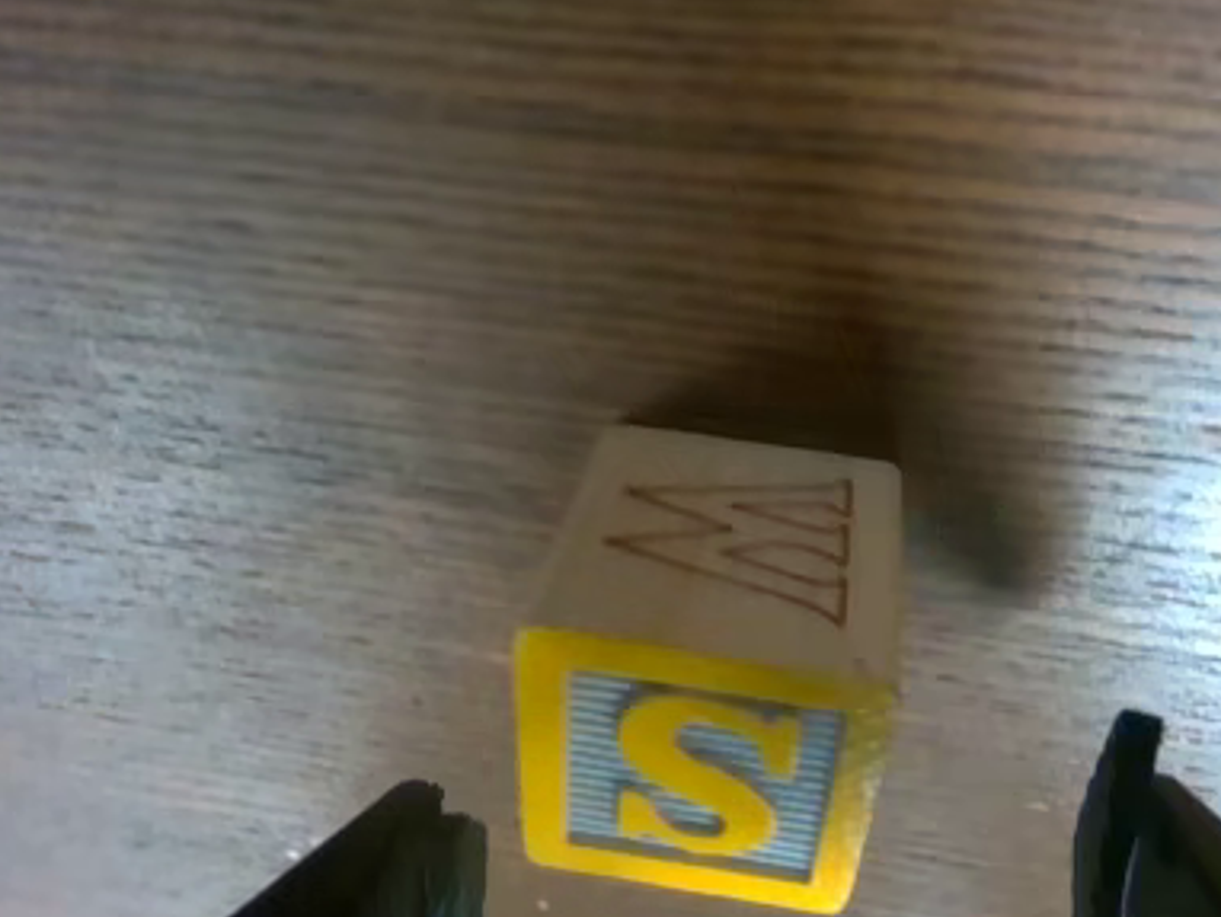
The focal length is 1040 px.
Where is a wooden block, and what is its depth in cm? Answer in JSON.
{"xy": [714, 627], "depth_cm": 8.2}
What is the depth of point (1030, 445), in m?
0.100
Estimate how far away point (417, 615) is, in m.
0.123
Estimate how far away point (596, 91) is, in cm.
8.7
